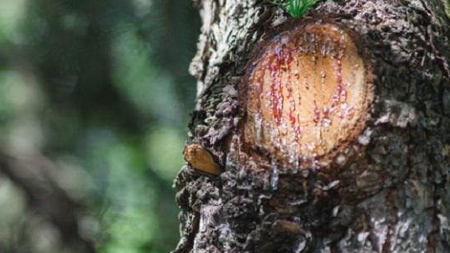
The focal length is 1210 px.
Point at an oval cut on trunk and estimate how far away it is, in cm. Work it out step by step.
Position in the image: (306, 94)
Edges: (275, 160), (339, 25)
Span in pixels = √((339 - 275)² + (160 - 25)²) = 149 px
Real span ≈ 9.3 cm
Distance from the camera = focal length × real span / span in pixels = 1210 × 9.3 / 149 = 75.5 cm
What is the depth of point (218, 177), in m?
0.781
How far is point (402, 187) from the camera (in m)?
0.738
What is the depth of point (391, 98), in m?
0.747
